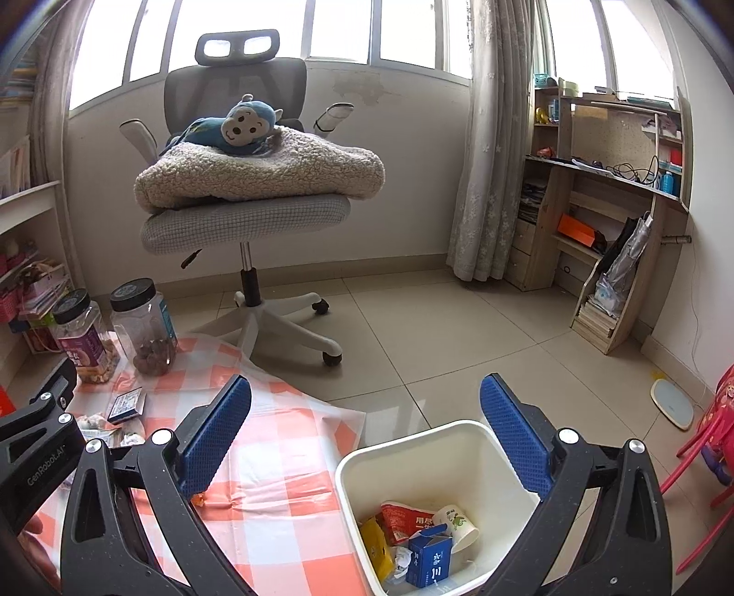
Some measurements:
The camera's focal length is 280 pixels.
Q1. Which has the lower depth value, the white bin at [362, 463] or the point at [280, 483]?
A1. the point at [280, 483]

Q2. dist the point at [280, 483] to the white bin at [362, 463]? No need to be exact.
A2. 0.11 meters

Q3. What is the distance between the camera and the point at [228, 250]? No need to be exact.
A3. 1.19 meters

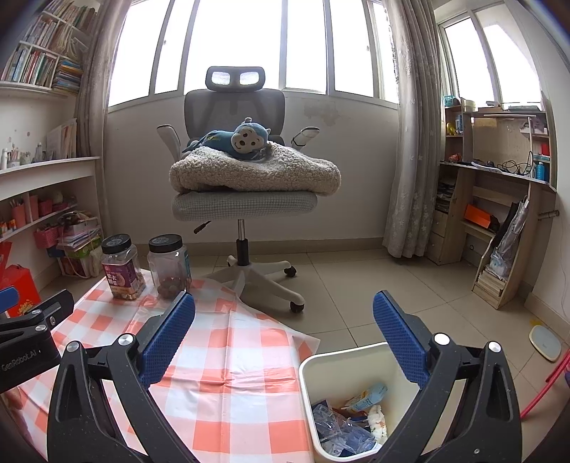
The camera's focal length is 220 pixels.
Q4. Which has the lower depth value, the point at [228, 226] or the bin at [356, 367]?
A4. the bin at [356, 367]

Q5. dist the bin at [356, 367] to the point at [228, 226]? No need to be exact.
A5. 1.18 meters

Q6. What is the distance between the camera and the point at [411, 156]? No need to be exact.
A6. 1.10 meters

